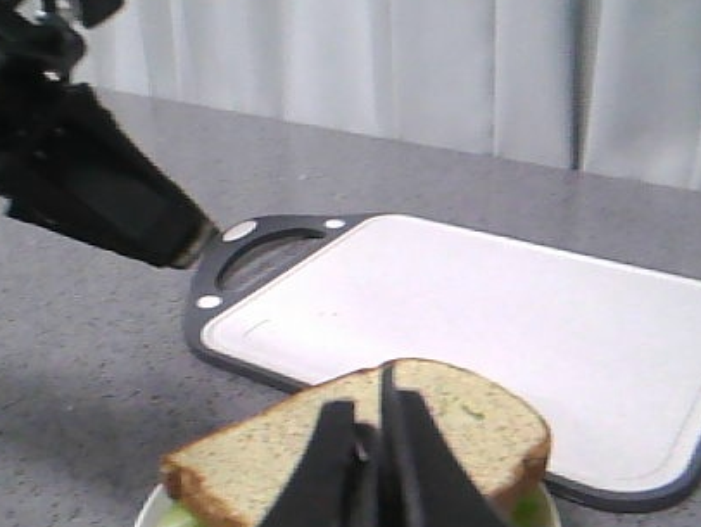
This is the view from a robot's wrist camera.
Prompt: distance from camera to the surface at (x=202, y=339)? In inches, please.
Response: 21.5 inches.

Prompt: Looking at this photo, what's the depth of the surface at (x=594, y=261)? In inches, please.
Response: 24.6 inches.

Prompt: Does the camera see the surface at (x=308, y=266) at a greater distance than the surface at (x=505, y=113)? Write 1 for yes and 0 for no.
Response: 0

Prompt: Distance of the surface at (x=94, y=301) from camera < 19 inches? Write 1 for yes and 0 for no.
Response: 0

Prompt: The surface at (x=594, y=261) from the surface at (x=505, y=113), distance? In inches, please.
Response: 9.7 inches.

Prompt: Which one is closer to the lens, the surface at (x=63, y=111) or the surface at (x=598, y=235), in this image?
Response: The surface at (x=63, y=111).

